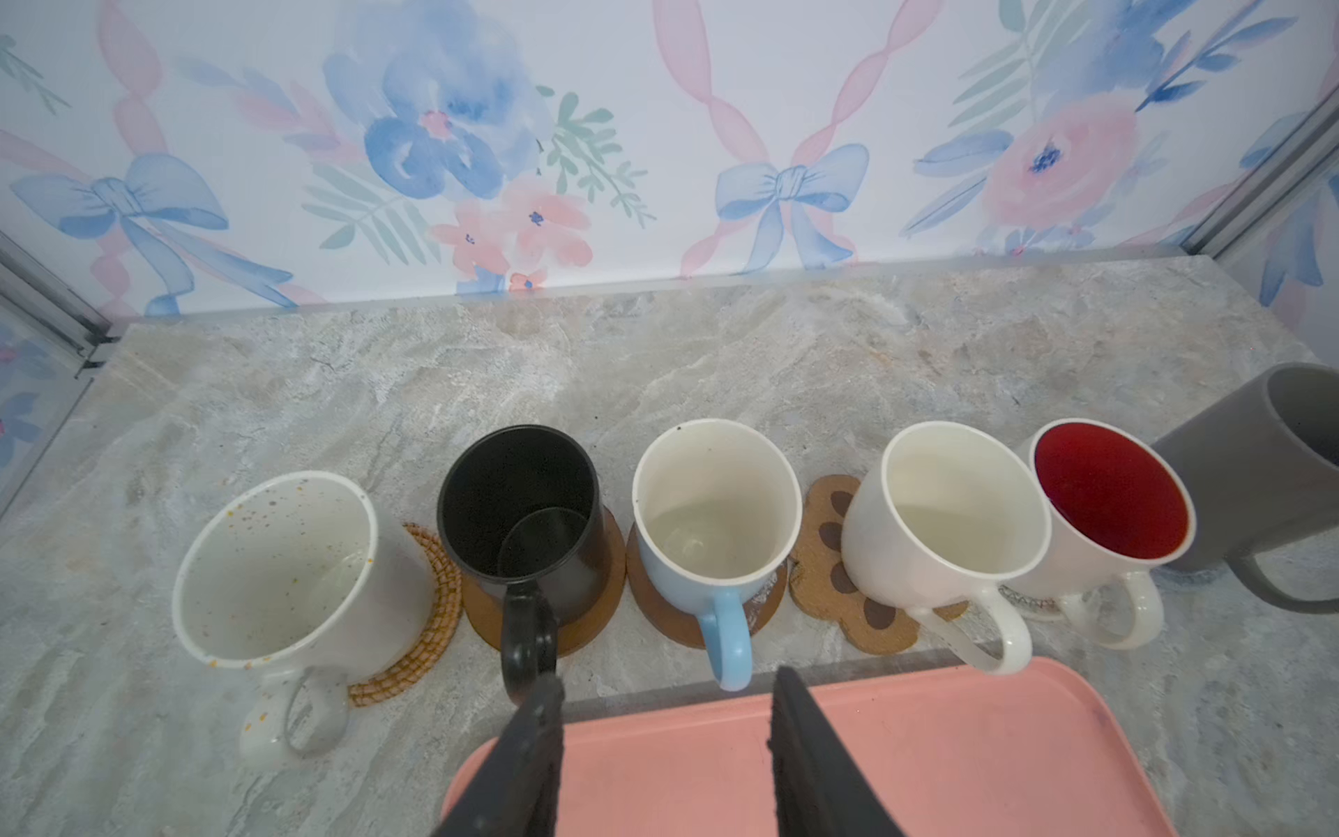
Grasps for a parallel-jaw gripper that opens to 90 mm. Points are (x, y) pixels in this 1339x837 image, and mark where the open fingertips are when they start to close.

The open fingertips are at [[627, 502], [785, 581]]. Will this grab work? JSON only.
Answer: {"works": true}

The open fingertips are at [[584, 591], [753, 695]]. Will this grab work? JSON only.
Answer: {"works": false, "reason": "off_balance"}

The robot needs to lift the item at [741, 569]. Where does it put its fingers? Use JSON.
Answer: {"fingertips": [[626, 506], [787, 580]]}

